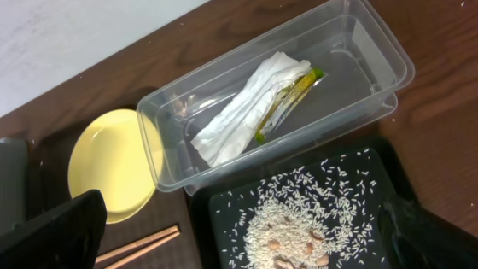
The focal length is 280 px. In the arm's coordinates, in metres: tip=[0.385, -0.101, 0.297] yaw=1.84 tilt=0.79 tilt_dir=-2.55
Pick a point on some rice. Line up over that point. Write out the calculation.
Rice: pixel (296, 226)
Spot straight below the gripper: (307, 207)
Offset right in the picture ≈ -0.015 m
Offset up in the picture ≈ -0.024 m
Picture right, in the arm's axes = (cos(yaw), sin(yaw)) = (cos(1.84), sin(1.84)) = (-0.266, 0.964)
Picture up, in the arm's axes = (-sin(yaw), cos(yaw)) = (-0.964, -0.266)
Move = offset right × picture right + offset up × picture up = -0.015 × (-0.266, 0.964) + (-0.024) × (-0.964, -0.266) = (0.027, -0.008) m
New position = tip + move = (0.385, -0.101) + (0.027, -0.008) = (0.412, -0.109) m
Distance to move = √(0.027² + (-0.008)²) = 0.028 m
Already lined up (within 0.02 m)? 0.028 ≥ 0.02, so no
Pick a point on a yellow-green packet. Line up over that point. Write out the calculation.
Yellow-green packet: pixel (290, 101)
Spot straight below the gripper: (307, 207)
Offset right in the picture ≈ -0.012 m
Offset up in the picture ≈ 0.142 m
Picture right, in the arm's axes = (cos(yaw), sin(yaw)) = (cos(1.84), sin(1.84)) = (-0.266, 0.964)
Picture up, in the arm's axes = (-sin(yaw), cos(yaw)) = (-0.964, -0.266)
Move = offset right × picture right + offset up × picture up = -0.012 × (-0.266, 0.964) + 0.142 × (-0.964, -0.266) = (-0.134, -0.049) m
New position = tip + move = (0.385, -0.101) + (-0.134, -0.049) = (0.251, -0.150) m
Distance to move = √((-0.134)² + (-0.049)²) = 0.143 m
Already lined up (within 0.02 m)? 0.143 ≥ 0.02, so no
